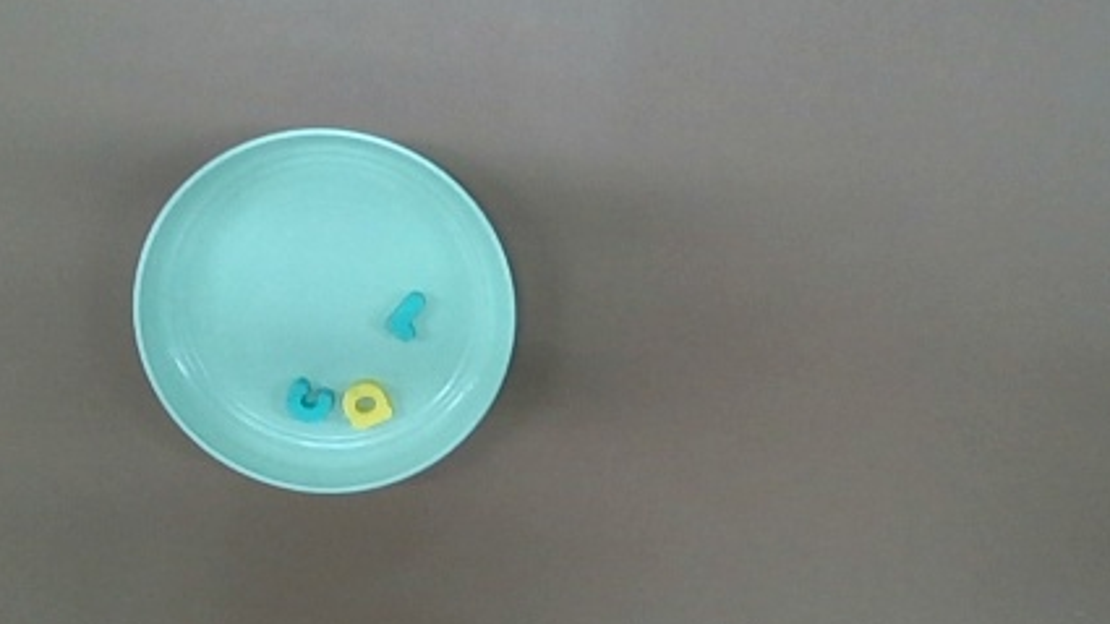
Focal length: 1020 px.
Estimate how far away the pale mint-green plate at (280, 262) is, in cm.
53.0
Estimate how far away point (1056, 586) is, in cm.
61.9
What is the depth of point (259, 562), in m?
0.59
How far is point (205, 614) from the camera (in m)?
0.59
